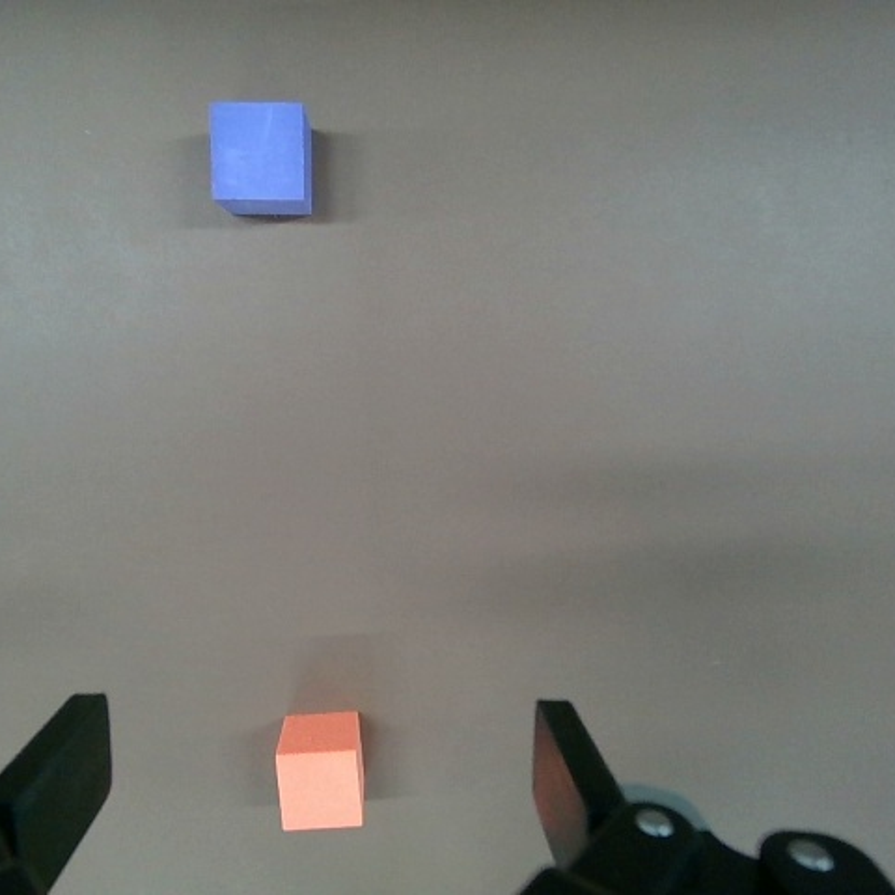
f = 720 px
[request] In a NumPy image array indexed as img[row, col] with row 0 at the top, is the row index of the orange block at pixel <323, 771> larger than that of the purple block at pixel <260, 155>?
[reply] yes
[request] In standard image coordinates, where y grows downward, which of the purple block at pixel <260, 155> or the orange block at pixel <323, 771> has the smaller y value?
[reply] the purple block
